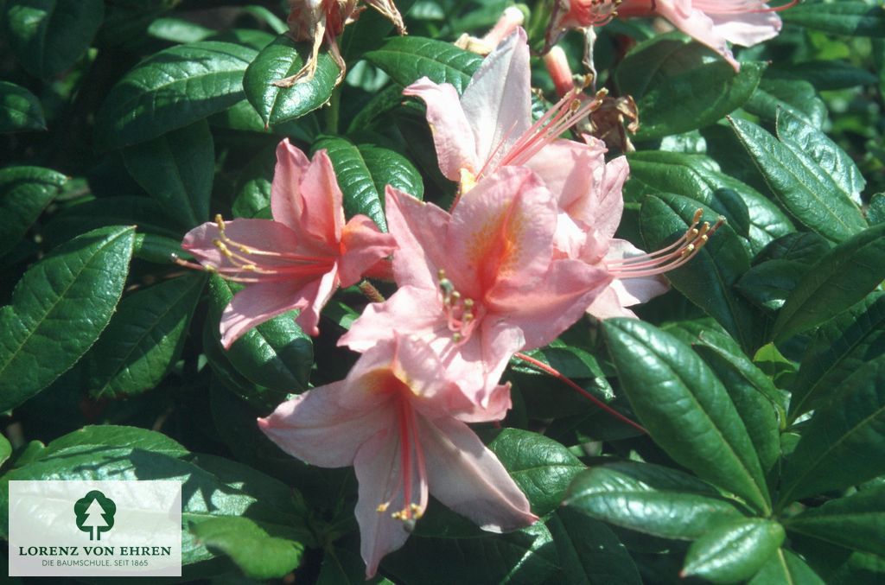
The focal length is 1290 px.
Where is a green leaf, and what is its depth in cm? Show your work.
Pixel: (686, 407)
Edges: (612, 319), (767, 510)
Size in the image = √((767 - 612)² + (510 - 319)²) = 246 px
Real size ≈ 6.9 cm
Distance from the camera = focal length · real size / size in the image = 1290 · 6.9 / 246 = 36.2 cm
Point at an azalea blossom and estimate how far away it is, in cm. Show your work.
Pixel: (402, 445)
Edges: (306, 392), (535, 519)
Size in the image = √((535 - 306)² + (519 - 392)²) = 262 px
Real size ≈ 7.6 cm
Distance from the camera = focal length · real size / size in the image = 1290 · 7.6 / 262 = 37.4 cm
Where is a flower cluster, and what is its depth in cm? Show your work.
Pixel: (443, 290)
Edges: (324, 463), (581, 92)
Size in the image = √((581 - 324)² + (463 - 92)²) = 451 px
Real size ≈ 13.2 cm
Distance from the camera = focal length · real size / size in the image = 1290 · 13.2 / 451 = 37.8 cm
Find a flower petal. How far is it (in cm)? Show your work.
Pixel: (500, 98)
Edges: (477, 173), (519, 28)
Size in the image = √((519 - 477)² + (173 - 28)²) = 151 px
Real size ≈ 5.0 cm
Distance from the camera = focal length · real size / size in the image = 1290 · 5.0 / 151 = 42.7 cm
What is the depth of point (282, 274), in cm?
40.1
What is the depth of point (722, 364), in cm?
37.7
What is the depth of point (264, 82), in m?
0.422
